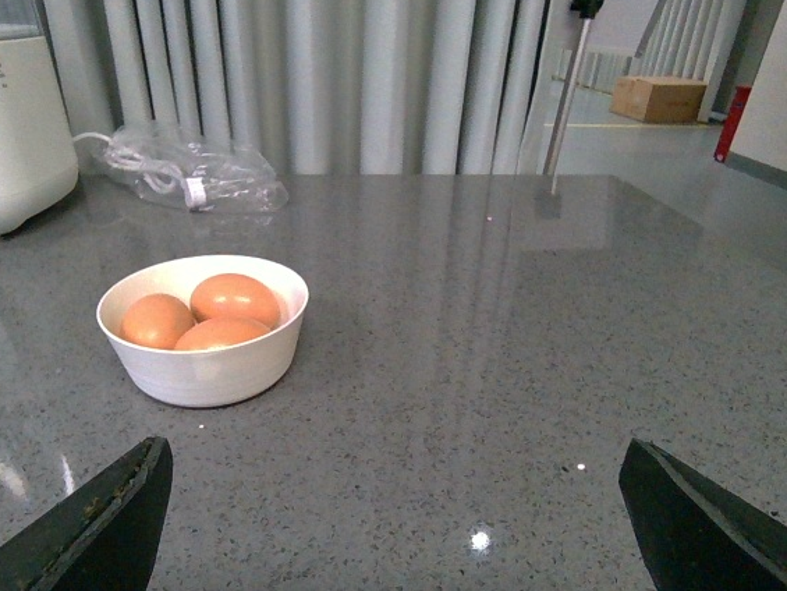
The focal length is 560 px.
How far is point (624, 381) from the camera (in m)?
0.338
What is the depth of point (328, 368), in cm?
34.8
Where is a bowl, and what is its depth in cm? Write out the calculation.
Location: (197, 379)
Edge pixels: (103, 331), (298, 331)
Size in the image = 298 - 103 = 195 px
Real size ≈ 10.7 cm
Depth = focal length * real size / size in the image = 560 * 10.7 / 195 = 30.7 cm
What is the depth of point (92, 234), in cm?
54.7
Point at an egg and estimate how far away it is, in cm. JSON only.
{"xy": [156, 318], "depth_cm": 31.4}
